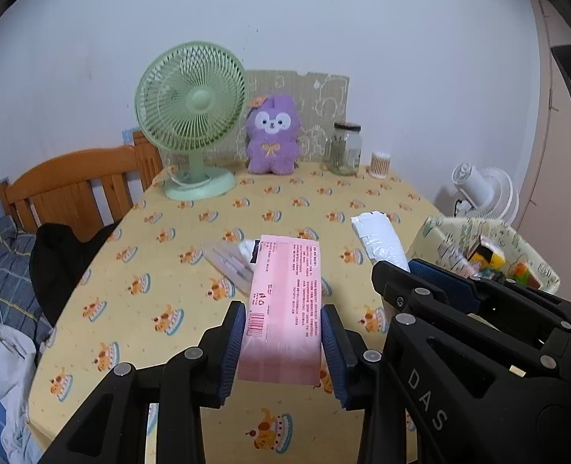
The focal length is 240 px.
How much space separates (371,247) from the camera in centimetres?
14.2

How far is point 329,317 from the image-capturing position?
0.103m

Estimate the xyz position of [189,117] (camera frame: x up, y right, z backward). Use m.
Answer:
(0.198, -0.162, -0.361)

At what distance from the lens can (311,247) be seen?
14.8 cm

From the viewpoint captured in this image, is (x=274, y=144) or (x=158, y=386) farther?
(x=274, y=144)

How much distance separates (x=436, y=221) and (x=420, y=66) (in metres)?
0.664

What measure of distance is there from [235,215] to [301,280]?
1.078ft

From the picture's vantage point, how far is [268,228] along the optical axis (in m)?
0.402

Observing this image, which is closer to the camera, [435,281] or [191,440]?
[191,440]

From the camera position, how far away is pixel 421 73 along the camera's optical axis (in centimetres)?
57.2

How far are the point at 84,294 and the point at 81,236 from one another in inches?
27.27

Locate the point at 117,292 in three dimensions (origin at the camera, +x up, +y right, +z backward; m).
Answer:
(-0.078, -0.225, -0.262)

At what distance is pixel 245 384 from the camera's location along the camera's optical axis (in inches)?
7.29

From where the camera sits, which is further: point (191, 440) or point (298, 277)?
point (298, 277)

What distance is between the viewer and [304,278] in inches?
5.18

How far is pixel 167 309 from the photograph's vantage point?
0.251 m

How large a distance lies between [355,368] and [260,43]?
72.3 cm
